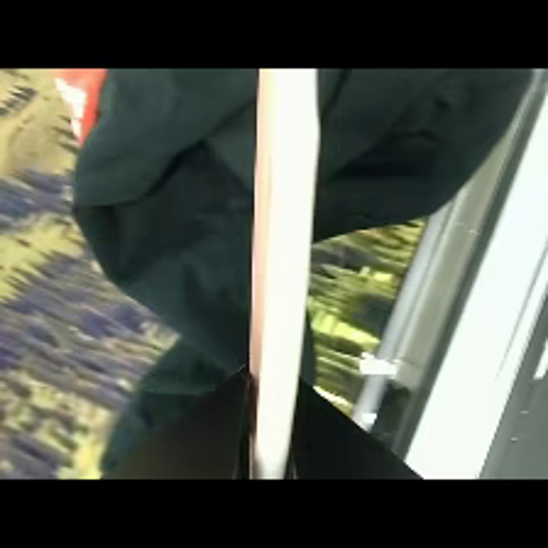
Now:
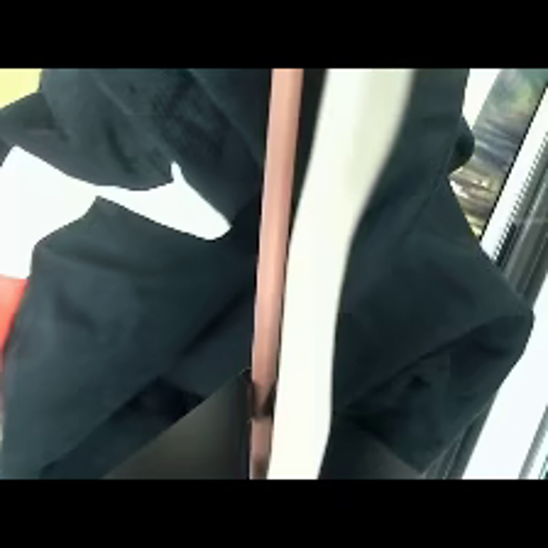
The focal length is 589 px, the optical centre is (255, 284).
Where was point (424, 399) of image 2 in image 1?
[453, 124]
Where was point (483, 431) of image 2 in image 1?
[520, 175]
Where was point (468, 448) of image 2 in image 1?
[507, 191]
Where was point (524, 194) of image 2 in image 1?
out of view
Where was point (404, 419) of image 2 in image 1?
[438, 150]
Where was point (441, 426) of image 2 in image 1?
[472, 151]
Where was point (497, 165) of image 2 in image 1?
out of view
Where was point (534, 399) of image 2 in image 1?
out of view
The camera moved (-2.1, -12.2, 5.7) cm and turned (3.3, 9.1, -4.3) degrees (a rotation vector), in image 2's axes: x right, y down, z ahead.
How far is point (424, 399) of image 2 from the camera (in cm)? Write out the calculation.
Match in image 1: (453, 124)
Lens distortion: small
With the camera's turn undone = (453, 124) rotated by (-3.3, -9.1, 4.3) degrees = (361, 177)
Parallax in y = 177 - 399 = -222 px
Pixels from centre = 177 - 284 = -107 px
Depth = (focal length · move down - pixels from centre · move ahead) / parallax = (589 · (-12.2) - (-107) · 5.7) / (-222) = (-7185.8 - (-609.9)) / (-222) = -6575.9 / (-222) = 29.6 cm
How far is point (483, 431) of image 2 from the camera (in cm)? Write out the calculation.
Match in image 1: (520, 175)
Lens distortion: small
With the camera's turn undone = (520, 175) rotated by (-3.3, -9.1, 4.3) degrees = (418, 230)
Parallax in y = 230 - 431 = -201 px
Pixels from centre = 230 - 284 = -54 px
Depth = (focal length · move down - pixels from centre · move ahead) / parallax = (589 · (-12.2) - (-54) · 5.7) / (-201) = (-7185.8 - (-307.8)) / (-201) = -6878 / (-201) = 34.2 cm
